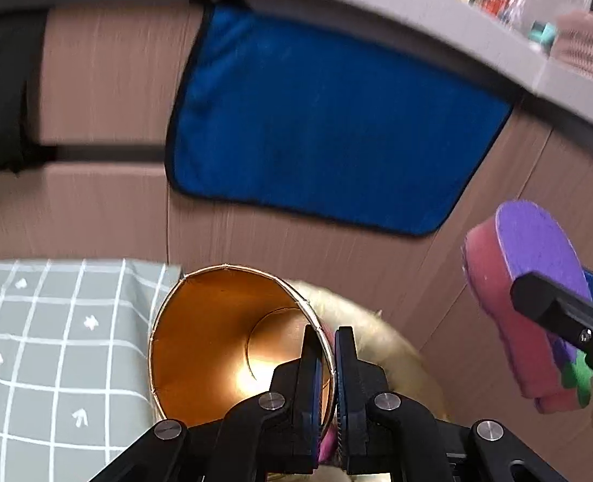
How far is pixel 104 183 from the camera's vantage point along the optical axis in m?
0.287

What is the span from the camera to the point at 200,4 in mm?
217

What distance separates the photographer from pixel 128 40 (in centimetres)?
21.6

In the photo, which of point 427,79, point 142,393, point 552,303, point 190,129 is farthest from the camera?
point 427,79

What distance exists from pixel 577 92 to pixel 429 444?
411 mm

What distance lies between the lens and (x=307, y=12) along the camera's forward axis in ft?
0.803

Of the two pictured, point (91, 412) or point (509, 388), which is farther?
point (509, 388)

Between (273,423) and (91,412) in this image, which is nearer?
(273,423)

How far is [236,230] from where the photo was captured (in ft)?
1.188

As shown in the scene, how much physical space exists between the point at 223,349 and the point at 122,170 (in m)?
0.228

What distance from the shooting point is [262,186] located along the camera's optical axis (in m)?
0.330

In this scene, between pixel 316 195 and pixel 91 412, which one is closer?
pixel 91 412

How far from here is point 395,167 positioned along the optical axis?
0.355 m

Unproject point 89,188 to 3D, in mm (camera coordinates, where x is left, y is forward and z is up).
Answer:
(207, 284, 52)

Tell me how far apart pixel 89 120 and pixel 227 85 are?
13.3 centimetres

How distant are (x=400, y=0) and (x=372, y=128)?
5.31 inches

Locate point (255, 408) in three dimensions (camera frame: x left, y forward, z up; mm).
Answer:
(11, 75, -41)

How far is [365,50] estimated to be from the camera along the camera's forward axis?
269 millimetres

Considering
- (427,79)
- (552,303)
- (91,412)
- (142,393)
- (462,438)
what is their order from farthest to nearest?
(427,79) > (142,393) > (91,412) > (552,303) > (462,438)

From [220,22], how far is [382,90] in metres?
0.166

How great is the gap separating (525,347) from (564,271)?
48 millimetres

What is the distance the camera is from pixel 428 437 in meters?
0.060

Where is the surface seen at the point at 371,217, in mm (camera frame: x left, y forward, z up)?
(-90, 393, 28)
